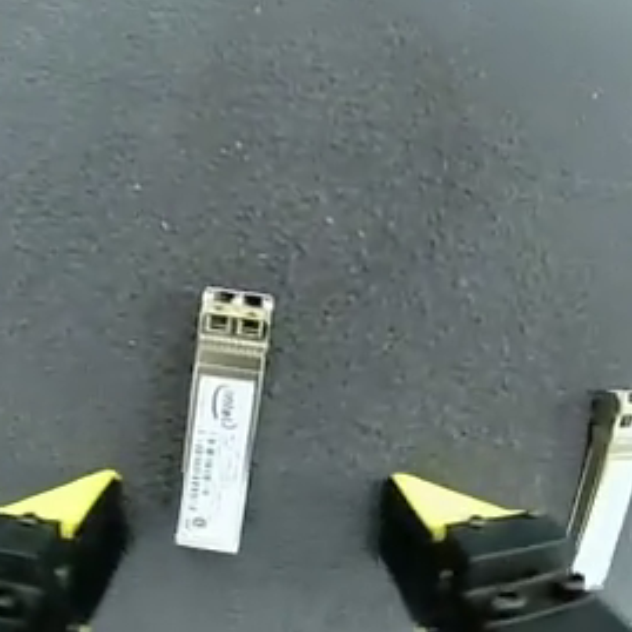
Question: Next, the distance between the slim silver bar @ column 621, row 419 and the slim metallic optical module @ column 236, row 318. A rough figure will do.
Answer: 10 centimetres

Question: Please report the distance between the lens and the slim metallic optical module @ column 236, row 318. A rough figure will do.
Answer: 10 centimetres

